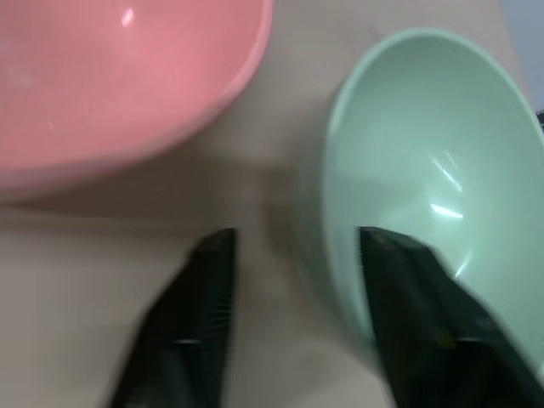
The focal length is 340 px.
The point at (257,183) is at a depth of 5 inches.
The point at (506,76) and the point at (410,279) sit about 5 inches from each other.
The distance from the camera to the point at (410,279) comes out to 3 inches.
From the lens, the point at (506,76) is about 6 inches away.
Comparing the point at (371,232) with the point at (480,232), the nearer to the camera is the point at (371,232).
